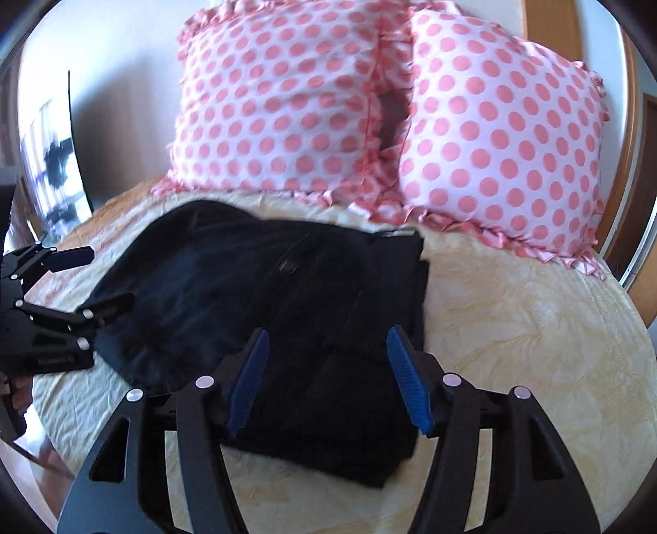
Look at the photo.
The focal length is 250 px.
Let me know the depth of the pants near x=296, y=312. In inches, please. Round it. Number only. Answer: 7
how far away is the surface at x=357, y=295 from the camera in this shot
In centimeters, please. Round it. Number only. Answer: 19
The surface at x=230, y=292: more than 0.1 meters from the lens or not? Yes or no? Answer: yes
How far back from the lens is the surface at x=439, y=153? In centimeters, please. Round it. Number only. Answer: 31
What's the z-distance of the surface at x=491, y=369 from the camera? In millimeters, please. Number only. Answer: 164
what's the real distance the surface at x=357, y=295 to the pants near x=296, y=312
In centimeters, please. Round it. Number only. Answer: 5
